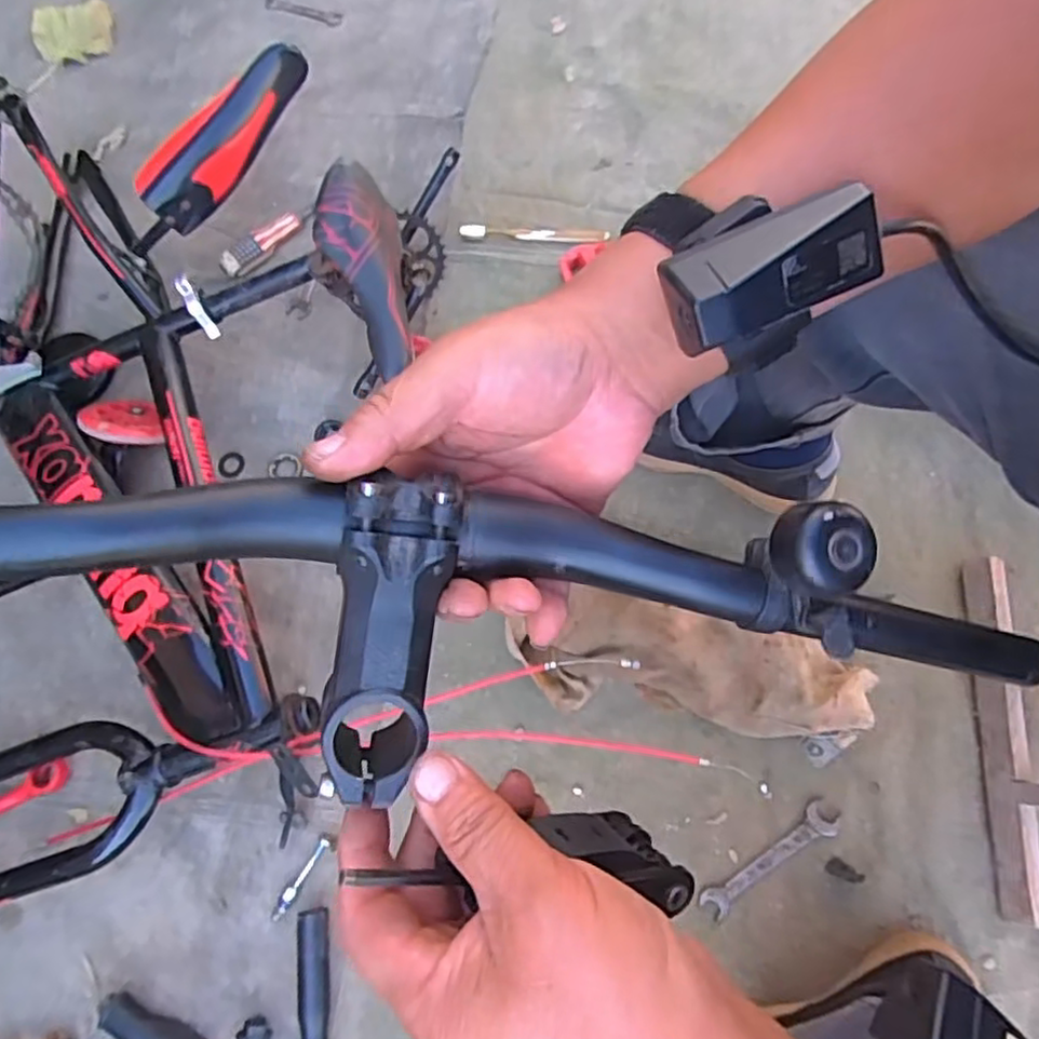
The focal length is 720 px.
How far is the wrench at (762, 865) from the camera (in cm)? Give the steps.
Opposite edges: (706, 913), (835, 808)
True span across the view ≈ 15.4 cm
Span in pixels = √((835 - 706)² + (913 - 808)²) = 166 px
Distance = focal length · true span / span in pixels = 720 · 15.4 / 166 = 66.8 cm
